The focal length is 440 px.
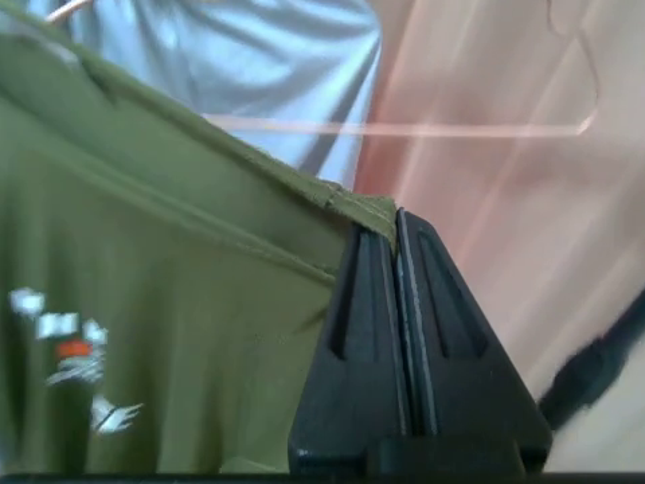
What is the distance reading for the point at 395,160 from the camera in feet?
1.81

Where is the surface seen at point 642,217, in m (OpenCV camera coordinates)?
(0.353, -0.028, 0.446)

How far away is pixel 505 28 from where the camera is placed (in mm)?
429

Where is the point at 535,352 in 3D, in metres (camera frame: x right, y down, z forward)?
(0.301, 0.157, 0.586)

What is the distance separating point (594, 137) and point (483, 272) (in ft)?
0.71

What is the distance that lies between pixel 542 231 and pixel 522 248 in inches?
1.32

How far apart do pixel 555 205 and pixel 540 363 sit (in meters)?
0.24

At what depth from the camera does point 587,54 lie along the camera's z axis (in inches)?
16.02

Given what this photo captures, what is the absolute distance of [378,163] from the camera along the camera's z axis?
566mm

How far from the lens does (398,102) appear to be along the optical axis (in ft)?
1.69

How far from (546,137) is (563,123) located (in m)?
0.02

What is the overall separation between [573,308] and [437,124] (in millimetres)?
294

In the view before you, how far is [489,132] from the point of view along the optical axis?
1.590 ft

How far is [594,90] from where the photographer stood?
0.42 meters

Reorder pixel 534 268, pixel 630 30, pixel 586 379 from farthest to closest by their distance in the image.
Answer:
pixel 534 268 > pixel 630 30 > pixel 586 379

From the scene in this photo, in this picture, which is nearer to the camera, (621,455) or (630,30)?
(630,30)

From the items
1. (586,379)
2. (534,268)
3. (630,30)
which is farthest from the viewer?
(534,268)

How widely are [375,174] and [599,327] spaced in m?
0.35

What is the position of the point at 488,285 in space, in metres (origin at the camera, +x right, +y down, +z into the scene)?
(0.228, 0.060, 0.577)

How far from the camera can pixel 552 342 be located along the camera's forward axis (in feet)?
1.86

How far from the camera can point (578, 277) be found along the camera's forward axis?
0.51 meters

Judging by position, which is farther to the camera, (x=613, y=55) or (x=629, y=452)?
(x=629, y=452)
